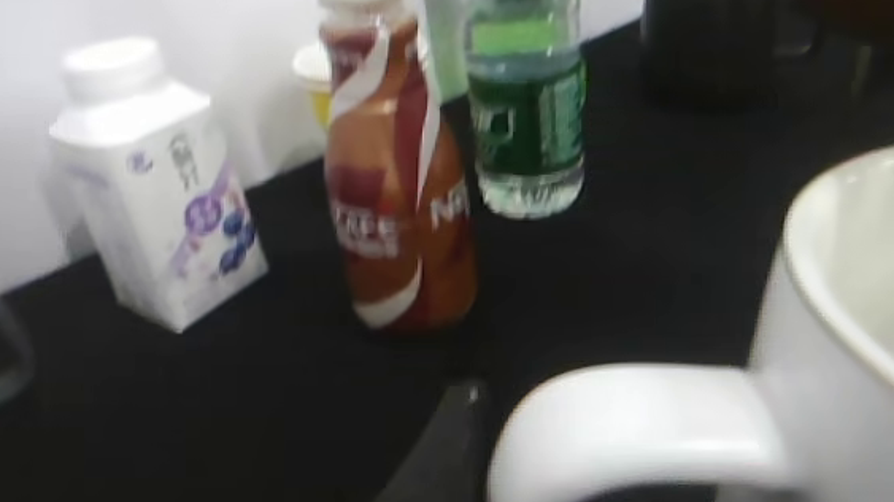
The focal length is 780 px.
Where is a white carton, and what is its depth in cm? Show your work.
Position in the image: (154, 188)
Edges: (96, 47), (211, 308)
Apparent span = √((211 - 96)² + (308 - 47)²) = 285 px
True span ≈ 12.2 cm
Distance = focal length · true span / apparent span = 780 · 12.2 / 285 = 33.4 cm
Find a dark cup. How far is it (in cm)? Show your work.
Position in the image: (702, 29)
Edges: (642, 27), (777, 27)
Apparent span = 777 - 642 = 135 px
True span ≈ 8.6 cm
Distance = focal length · true span / apparent span = 780 · 8.6 / 135 = 49.7 cm
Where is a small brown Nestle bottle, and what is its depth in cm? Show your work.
Position in the image: (389, 180)
Edges: (328, 143), (446, 126)
Apparent span = √((446 - 328)² + (143 - 126)²) = 119 px
True span ≈ 4.6 cm
Distance = focal length · true span / apparent span = 780 · 4.6 / 119 = 30.2 cm
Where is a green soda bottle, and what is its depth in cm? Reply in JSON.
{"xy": [524, 84], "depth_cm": 37.5}
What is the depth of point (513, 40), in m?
0.37
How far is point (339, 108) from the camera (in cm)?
29.5
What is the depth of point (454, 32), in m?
0.56
